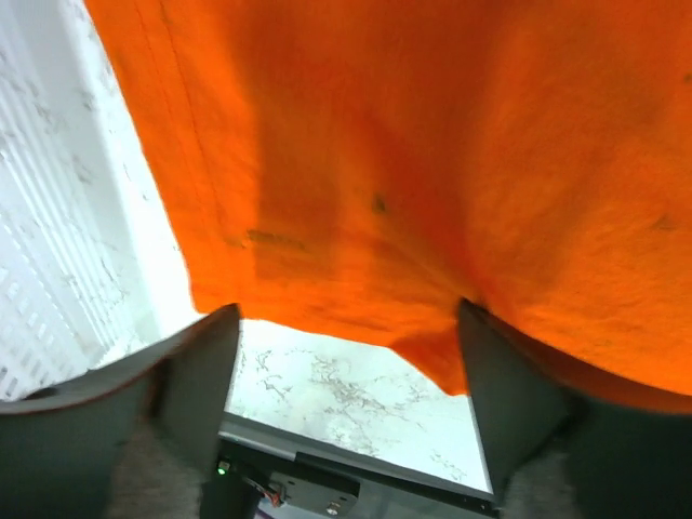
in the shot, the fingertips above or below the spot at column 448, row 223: below
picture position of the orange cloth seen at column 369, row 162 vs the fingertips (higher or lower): higher
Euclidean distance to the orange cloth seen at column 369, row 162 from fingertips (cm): 5.7
